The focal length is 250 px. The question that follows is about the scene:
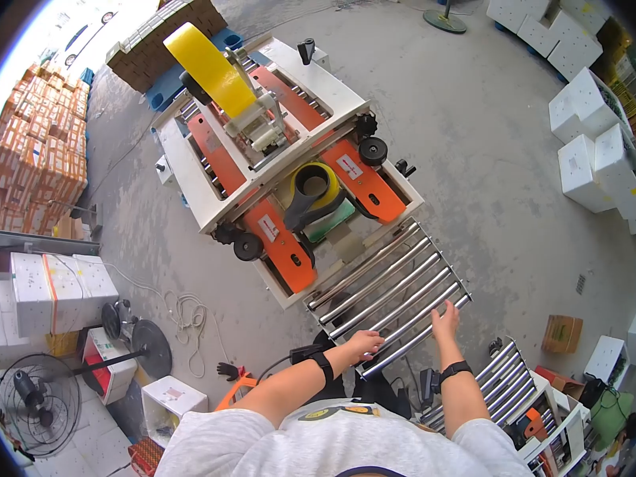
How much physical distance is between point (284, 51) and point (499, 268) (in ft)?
4.684

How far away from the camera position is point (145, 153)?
1.554 meters

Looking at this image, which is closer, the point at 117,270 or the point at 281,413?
the point at 281,413

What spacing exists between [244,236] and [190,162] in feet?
0.904

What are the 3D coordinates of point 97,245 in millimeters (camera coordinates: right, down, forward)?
(-1941, 21, 1492)

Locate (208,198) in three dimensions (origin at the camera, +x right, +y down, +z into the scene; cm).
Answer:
(-28.0, -10.5, 58.0)

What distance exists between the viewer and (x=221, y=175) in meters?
0.722

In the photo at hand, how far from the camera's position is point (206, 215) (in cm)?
57.5

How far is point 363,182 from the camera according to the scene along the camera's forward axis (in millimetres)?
636

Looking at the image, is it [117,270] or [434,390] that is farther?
[117,270]

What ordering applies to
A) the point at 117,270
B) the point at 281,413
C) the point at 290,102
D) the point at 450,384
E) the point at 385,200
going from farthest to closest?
the point at 117,270 → the point at 290,102 → the point at 385,200 → the point at 450,384 → the point at 281,413

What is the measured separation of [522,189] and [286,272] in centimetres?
145.7

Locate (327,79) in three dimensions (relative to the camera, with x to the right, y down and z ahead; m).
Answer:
(0.024, -0.446, 0.578)

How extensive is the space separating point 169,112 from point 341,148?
0.637 metres

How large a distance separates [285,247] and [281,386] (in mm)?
376

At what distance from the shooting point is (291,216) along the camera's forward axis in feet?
1.753

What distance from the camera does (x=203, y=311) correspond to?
1301mm

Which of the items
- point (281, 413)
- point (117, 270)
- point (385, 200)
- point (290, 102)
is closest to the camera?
point (281, 413)

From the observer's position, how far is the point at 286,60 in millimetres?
615

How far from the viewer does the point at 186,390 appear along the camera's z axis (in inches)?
46.83

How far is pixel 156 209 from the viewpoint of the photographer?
146.6cm

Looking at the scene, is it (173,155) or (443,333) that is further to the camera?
(173,155)

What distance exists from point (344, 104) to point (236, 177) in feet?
1.248
